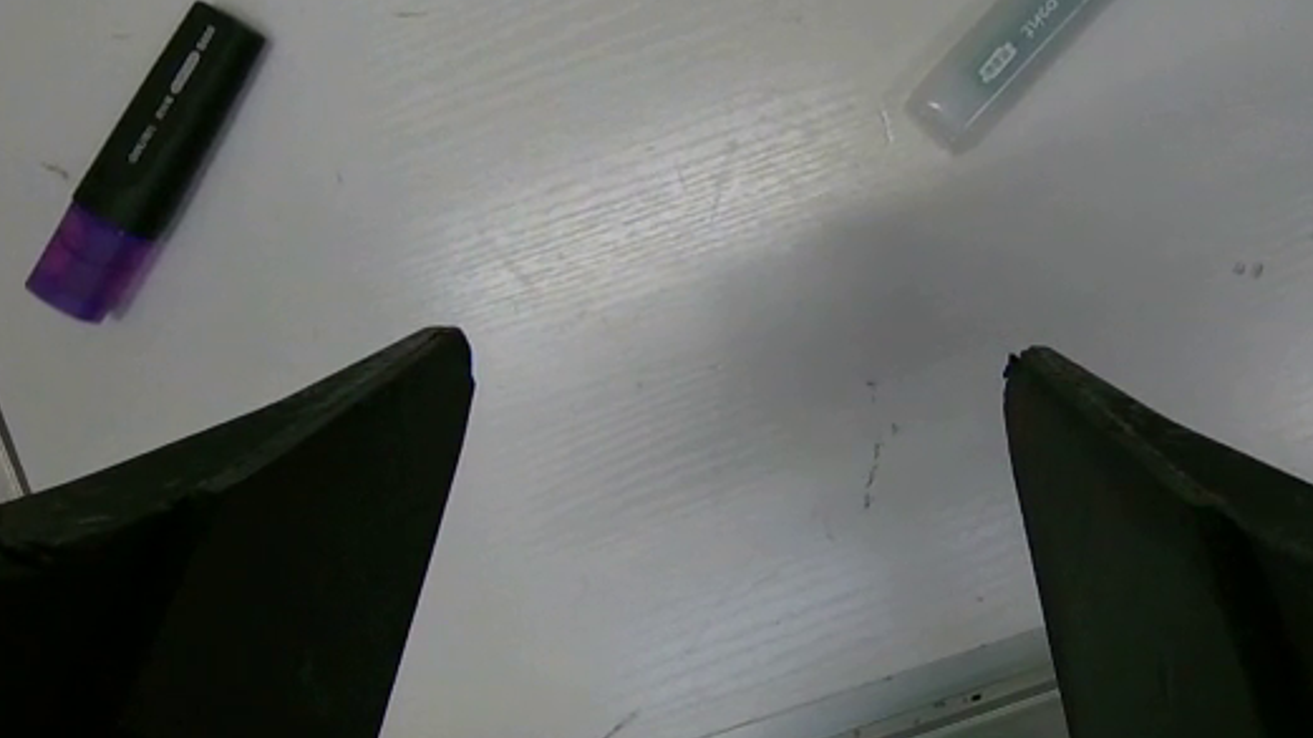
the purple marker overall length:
10.4cm
